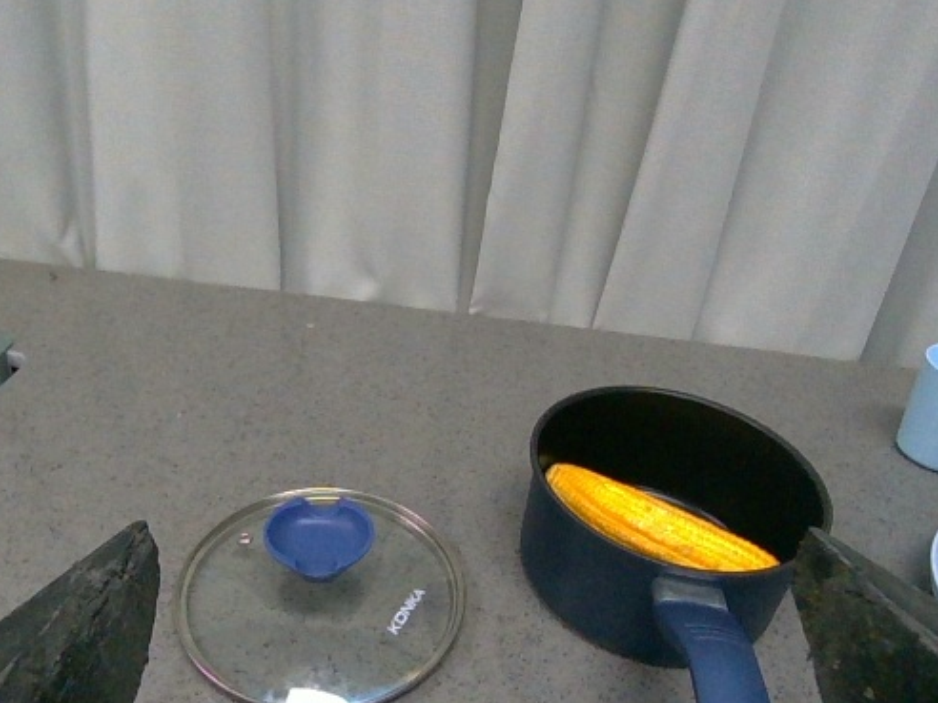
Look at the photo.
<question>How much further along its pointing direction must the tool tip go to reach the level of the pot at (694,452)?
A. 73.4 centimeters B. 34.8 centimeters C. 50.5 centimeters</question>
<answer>B. 34.8 centimeters</answer>
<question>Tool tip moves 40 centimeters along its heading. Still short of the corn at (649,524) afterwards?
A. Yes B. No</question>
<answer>B. No</answer>
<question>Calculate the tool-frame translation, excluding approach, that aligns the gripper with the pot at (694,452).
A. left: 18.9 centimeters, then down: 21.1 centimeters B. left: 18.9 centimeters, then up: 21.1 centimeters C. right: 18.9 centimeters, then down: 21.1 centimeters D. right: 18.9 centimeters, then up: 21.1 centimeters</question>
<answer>C. right: 18.9 centimeters, then down: 21.1 centimeters</answer>
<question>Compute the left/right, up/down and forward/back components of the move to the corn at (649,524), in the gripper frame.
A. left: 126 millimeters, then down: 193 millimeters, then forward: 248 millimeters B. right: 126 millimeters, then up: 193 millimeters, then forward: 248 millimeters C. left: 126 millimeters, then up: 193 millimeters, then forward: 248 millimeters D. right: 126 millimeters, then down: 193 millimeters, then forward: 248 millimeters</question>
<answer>D. right: 126 millimeters, then down: 193 millimeters, then forward: 248 millimeters</answer>
